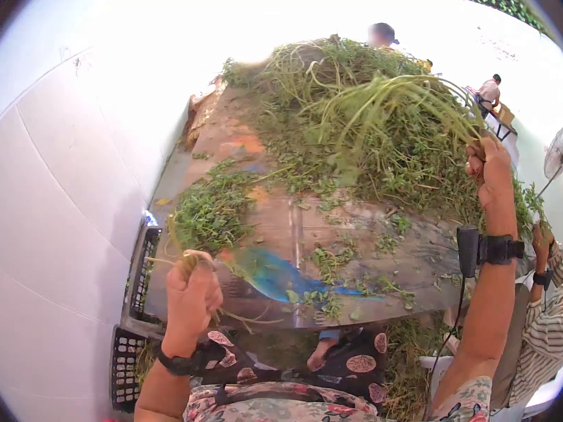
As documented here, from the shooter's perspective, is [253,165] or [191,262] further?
[253,165]

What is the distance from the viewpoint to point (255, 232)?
1.146 feet

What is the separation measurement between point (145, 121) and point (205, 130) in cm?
105.6

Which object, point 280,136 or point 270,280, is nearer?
point 270,280

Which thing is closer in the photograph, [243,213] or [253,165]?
[243,213]

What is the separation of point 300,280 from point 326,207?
0.490 ft

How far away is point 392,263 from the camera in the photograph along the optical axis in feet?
1.094

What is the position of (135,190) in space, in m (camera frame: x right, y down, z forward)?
(-0.877, -0.133, 1.087)

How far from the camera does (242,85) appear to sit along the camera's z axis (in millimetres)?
671

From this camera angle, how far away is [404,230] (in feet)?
1.243

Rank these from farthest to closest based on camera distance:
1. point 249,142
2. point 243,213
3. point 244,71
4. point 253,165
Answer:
point 244,71
point 249,142
point 253,165
point 243,213

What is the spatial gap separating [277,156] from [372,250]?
27.6 centimetres

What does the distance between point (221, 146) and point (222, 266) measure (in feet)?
0.972

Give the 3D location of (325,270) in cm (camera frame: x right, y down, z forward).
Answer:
(6.8, 9.0, 31.9)

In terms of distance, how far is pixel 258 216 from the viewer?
36.9 centimetres

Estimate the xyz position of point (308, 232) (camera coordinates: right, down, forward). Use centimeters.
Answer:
(4.5, 3.6, 36.1)

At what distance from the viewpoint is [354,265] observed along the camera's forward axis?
32.7cm

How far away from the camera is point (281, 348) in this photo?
33.05 inches

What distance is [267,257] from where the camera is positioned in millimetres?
327

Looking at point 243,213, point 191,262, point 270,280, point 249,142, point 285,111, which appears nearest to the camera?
point 191,262

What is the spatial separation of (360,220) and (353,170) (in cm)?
12.0

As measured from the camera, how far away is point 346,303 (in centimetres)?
28.9

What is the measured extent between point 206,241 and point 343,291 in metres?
0.226
